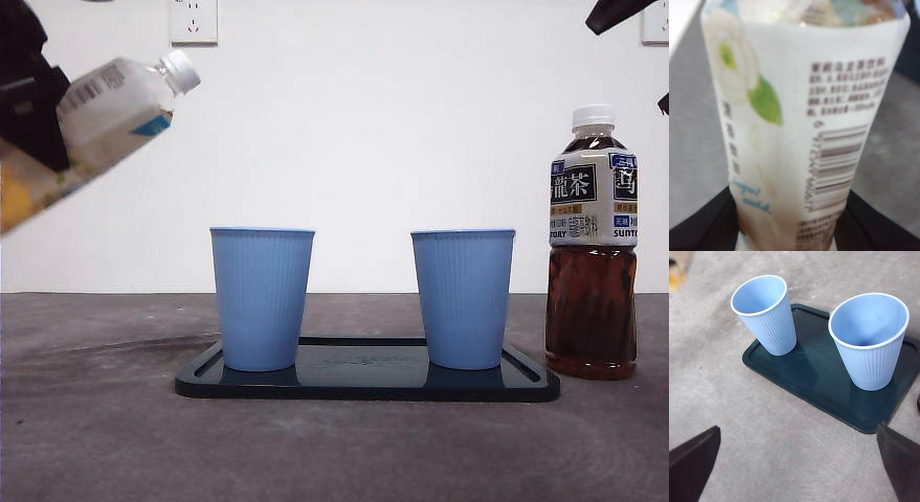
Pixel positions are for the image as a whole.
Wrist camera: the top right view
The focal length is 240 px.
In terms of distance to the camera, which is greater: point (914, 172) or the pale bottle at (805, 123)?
point (914, 172)
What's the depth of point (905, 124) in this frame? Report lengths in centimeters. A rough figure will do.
26 cm
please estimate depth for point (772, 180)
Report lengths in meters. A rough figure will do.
0.08 m
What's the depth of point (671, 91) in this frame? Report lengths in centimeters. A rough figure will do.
52 cm
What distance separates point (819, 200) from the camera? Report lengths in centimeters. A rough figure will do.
8 cm
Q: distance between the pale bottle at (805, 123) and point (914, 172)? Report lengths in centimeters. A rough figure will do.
22 cm
